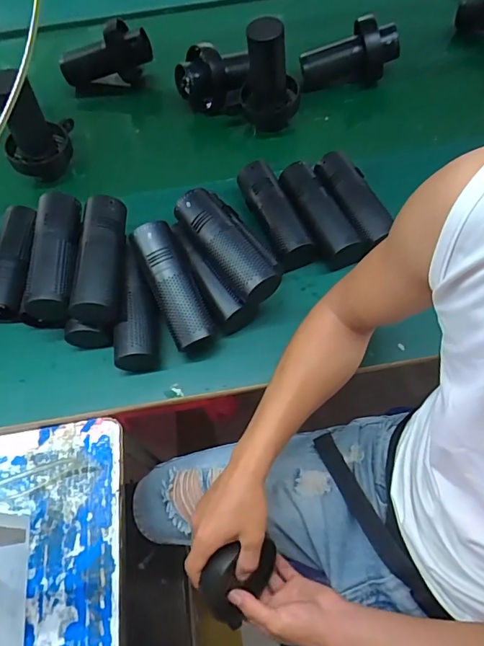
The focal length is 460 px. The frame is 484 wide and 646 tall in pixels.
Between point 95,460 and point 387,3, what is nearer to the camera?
point 95,460

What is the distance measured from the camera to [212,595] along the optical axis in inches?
19.82

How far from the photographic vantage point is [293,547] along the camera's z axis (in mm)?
583

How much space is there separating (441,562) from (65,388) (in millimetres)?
468

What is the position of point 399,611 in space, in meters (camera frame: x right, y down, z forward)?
(0.169, 0.311, 0.493)

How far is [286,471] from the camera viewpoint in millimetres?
591

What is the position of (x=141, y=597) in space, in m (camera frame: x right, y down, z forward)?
(-0.176, 0.480, 0.803)

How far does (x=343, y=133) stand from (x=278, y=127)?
0.12 meters

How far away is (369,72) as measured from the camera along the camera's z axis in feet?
2.61

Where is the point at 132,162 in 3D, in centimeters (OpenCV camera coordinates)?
(-20.5, -29.8, 85.3)

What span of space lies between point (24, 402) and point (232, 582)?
0.34 metres

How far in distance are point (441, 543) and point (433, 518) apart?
0.02 metres

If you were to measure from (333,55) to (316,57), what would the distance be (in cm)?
2.9

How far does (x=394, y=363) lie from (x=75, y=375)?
16.02 inches

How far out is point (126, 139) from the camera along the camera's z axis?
2.750 ft

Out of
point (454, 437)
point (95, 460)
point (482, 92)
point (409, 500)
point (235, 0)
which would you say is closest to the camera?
point (454, 437)

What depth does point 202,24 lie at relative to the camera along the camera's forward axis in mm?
968

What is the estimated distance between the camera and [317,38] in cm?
100.4

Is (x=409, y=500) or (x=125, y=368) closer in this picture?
(x=409, y=500)

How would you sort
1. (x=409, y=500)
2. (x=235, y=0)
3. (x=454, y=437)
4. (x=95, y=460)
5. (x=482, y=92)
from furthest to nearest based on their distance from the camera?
1. (x=235, y=0)
2. (x=482, y=92)
3. (x=95, y=460)
4. (x=409, y=500)
5. (x=454, y=437)

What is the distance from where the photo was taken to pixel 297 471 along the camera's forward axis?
1.895ft

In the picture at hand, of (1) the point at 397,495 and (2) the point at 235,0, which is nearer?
(1) the point at 397,495

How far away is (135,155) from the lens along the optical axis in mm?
849
